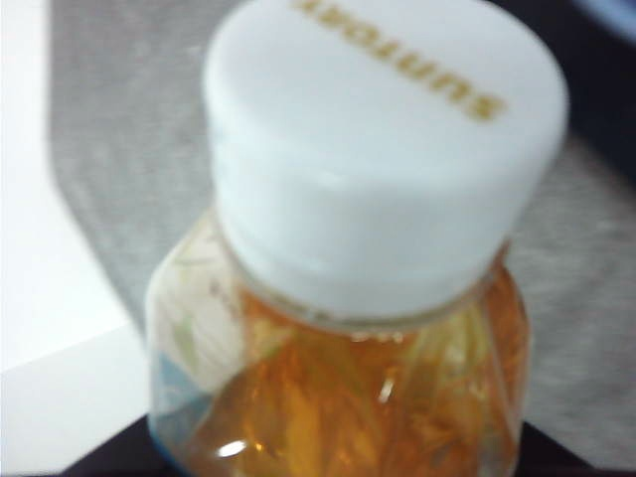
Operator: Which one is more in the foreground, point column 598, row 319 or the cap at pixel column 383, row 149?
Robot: point column 598, row 319
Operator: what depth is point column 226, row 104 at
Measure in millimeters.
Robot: about 241 millimeters
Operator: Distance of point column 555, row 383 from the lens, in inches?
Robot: about 8.3 inches
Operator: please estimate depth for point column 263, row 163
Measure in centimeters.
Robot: about 23.8 centimeters
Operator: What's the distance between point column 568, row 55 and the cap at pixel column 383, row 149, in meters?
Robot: about 0.087 meters
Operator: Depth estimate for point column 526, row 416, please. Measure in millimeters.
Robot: about 228 millimeters
